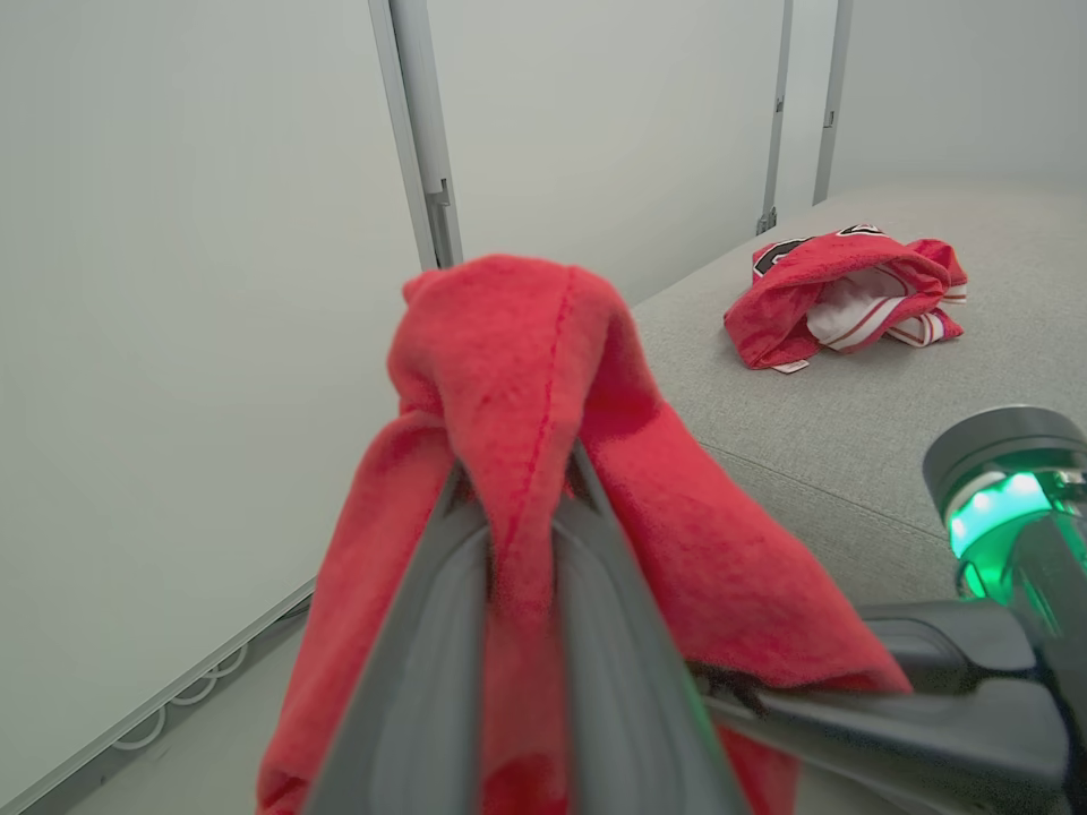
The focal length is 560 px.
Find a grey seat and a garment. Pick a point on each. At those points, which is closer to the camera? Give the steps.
Grey seat: at (1081, 262), depth ≈ 59.3 cm
Garment: at (849, 286), depth ≈ 45.7 cm
Compare the depths: 45.7 < 59.3
Closer to the camera: garment
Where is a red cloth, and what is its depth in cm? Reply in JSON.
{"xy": [739, 601], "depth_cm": 10.1}
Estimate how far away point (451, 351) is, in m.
0.090
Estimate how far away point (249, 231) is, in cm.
54.4
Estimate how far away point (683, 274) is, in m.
1.239
